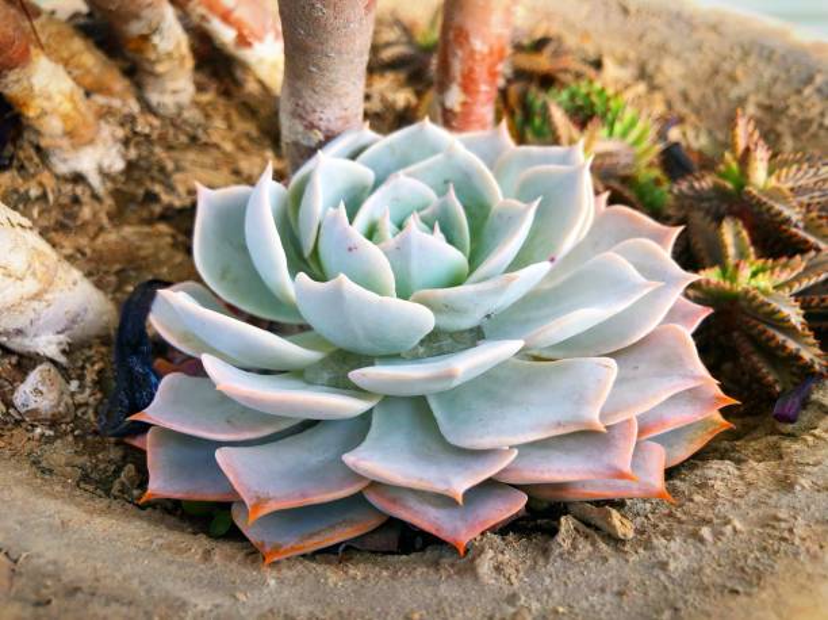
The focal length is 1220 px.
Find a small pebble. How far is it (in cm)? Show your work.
Pixel: (43, 397)
Endpoints: (30, 372), (60, 421)
Apparent size = √((60 - 30)² + (421 - 372)²) = 57 px
Actual size ≈ 1.5 cm
Distance = focal length · actual size / apparent size = 1220 · 1.5 / 57 = 32.1 cm
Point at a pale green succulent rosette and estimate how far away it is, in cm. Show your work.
Pixel: (426, 345)
Endpoints: (163, 382), (702, 317)
Apparent size = √((702 - 163)² + (382 - 317)²) = 543 px
Actual size ≈ 13.4 cm
Distance = focal length · actual size / apparent size = 1220 · 13.4 / 543 = 30.1 cm
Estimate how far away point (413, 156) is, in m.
0.345
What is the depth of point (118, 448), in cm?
32.7
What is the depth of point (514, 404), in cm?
29.2
